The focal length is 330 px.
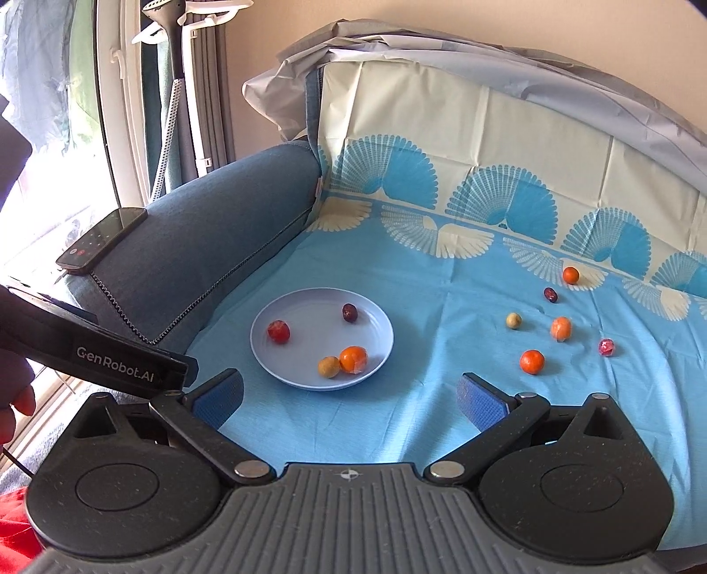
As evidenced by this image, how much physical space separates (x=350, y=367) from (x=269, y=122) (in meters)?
0.952

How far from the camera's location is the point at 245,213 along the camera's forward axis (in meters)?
0.557

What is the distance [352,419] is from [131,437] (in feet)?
1.110

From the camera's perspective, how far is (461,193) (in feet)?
2.340

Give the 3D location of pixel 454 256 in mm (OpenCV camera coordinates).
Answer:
(214, -82, 664)

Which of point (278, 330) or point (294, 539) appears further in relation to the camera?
point (278, 330)

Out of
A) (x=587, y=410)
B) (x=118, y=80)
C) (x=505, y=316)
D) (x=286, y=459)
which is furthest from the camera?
(x=118, y=80)

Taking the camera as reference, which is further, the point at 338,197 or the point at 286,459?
the point at 338,197

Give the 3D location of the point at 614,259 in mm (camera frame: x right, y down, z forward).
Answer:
(654, -91, 626)

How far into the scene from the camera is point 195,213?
474 mm

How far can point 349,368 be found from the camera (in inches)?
16.13

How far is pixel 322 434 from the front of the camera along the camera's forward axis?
0.357 metres

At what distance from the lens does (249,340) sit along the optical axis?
455mm

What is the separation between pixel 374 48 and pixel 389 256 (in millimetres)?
516

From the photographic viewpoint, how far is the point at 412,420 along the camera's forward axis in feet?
1.194

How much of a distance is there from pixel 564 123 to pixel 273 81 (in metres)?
0.707

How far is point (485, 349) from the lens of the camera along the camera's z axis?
0.463 metres

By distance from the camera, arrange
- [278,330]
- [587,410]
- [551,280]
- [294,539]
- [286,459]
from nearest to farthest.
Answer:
1. [294,539]
2. [587,410]
3. [286,459]
4. [278,330]
5. [551,280]

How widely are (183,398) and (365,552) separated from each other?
2.89 inches

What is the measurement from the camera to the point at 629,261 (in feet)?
2.001

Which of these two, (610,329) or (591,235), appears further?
(591,235)

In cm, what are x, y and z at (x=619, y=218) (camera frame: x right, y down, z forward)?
(64.3, -18.5, 58.3)

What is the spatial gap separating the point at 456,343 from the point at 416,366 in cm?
7.9
